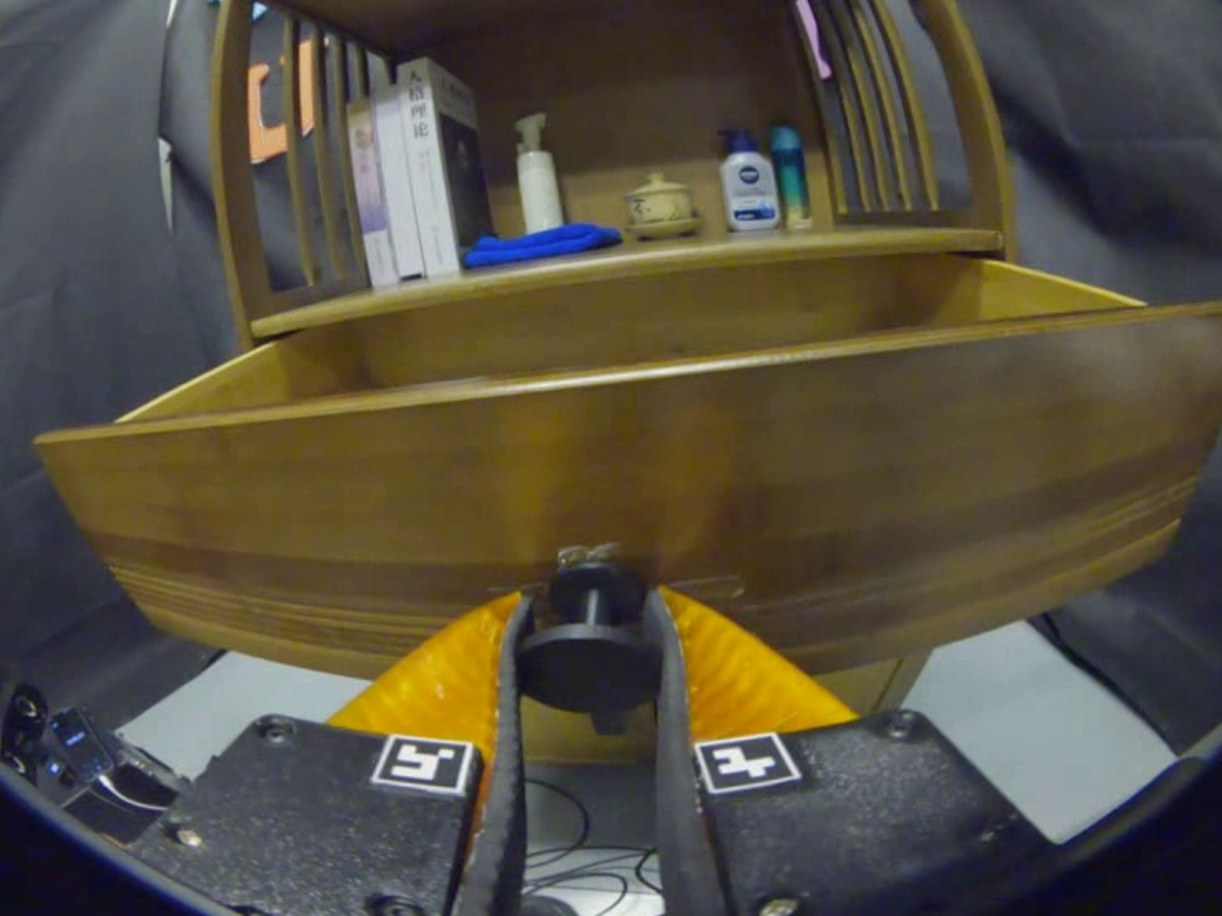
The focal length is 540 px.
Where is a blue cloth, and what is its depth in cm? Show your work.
Position in the image: (564, 240)
Edges: (468, 253), (619, 231)
Span in pixels = sqrt((619 - 468)^2 + (253 - 231)^2) = 153 px
Actual span ≈ 17.2 cm
Depth = focal length * actual span / span in pixels = 540 * 17.2 / 153 = 60.7 cm
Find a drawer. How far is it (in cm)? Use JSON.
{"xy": [875, 443], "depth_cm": 13.2}
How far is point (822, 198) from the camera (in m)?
0.617
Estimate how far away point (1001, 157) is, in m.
0.274
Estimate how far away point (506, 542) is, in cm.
14.8
